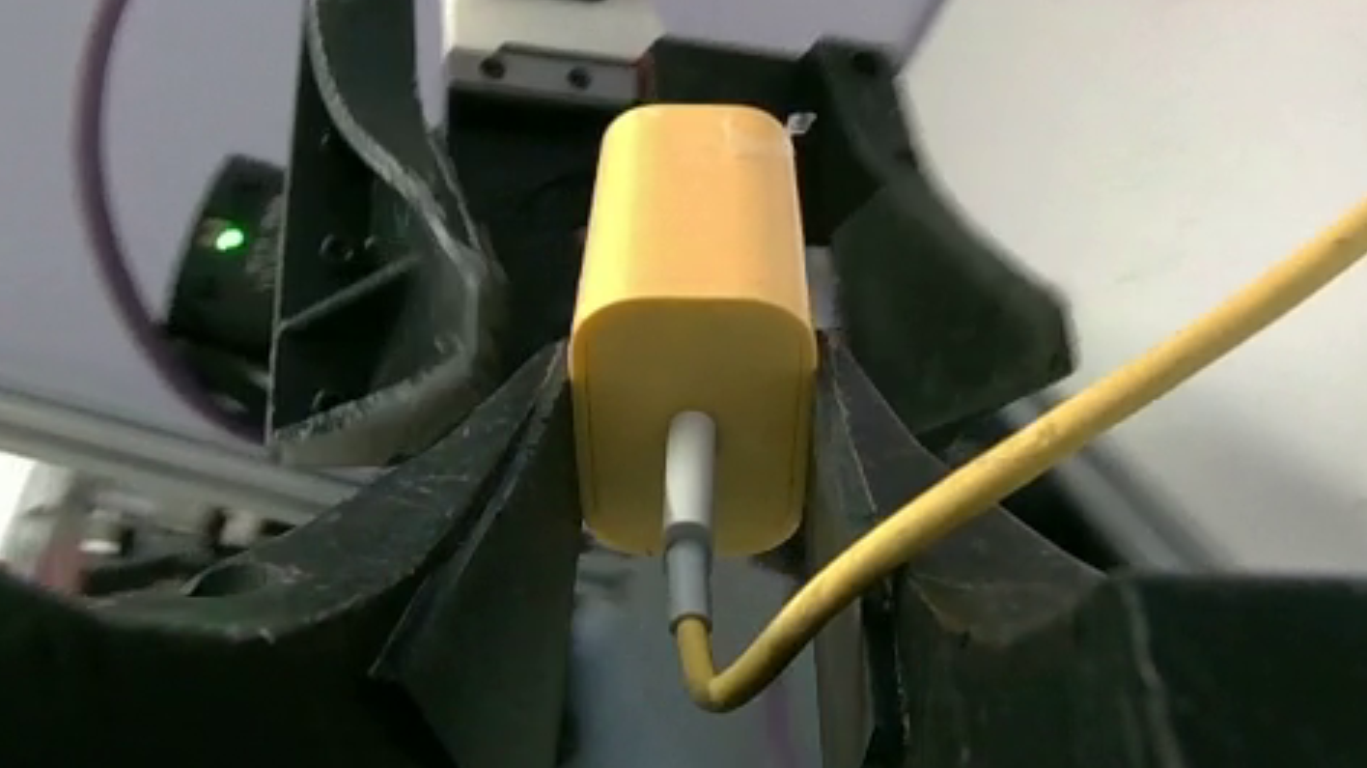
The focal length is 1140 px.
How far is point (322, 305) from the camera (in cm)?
20.9
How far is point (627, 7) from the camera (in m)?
0.289
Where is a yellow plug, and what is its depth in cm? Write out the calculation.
Pixel: (690, 323)
Edge pixels: (574, 330), (812, 330)
Apparent size = 812 − 574 = 238 px
True size ≈ 2.7 cm
Depth = focal length × true size ÷ apparent size = 1140 × 2.7 ÷ 238 = 12.9 cm
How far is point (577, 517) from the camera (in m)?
0.142
